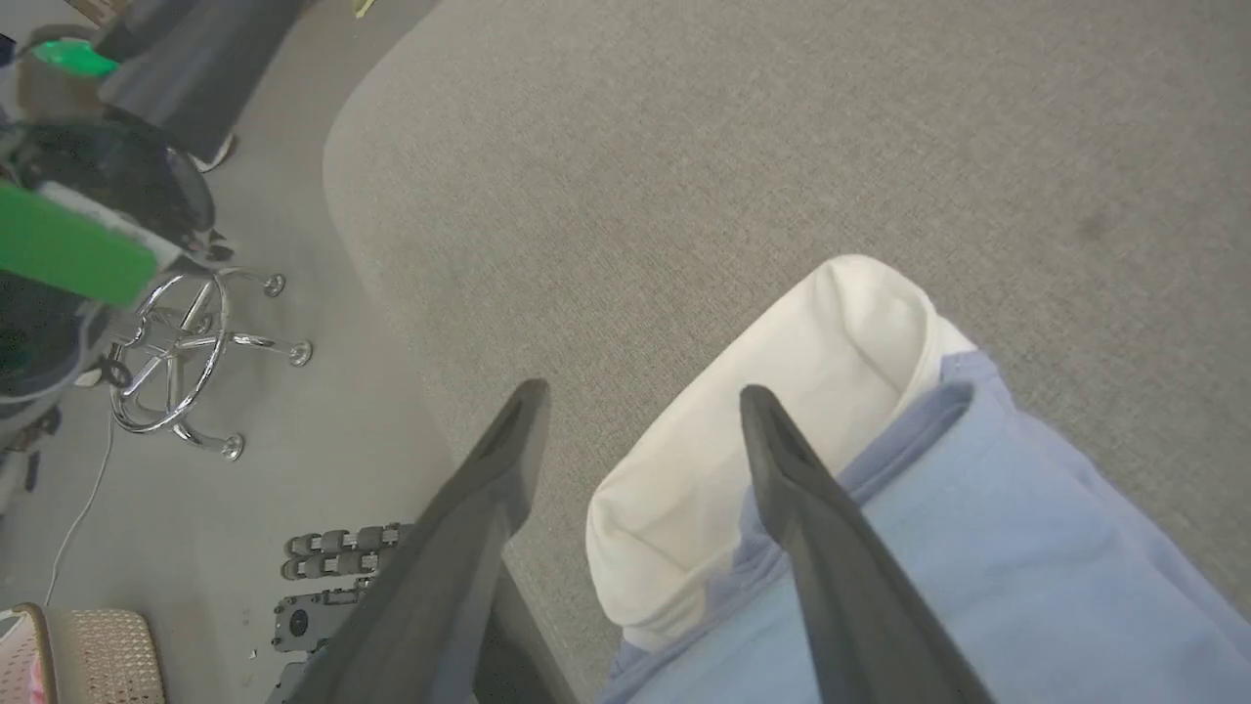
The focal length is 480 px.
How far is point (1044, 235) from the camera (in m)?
0.18
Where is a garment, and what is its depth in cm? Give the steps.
Location: (844, 345)
Endpoints: (599, 597), (914, 284)
Size in the image = sqrt((914 - 599)^2 + (597 - 284)^2) = 444 px
Physical size ≈ 16.1 cm
Distance from the camera = focal length * physical size / size in the image = 480 * 16.1 / 444 = 17.4 cm
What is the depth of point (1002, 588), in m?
0.14
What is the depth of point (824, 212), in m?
0.21
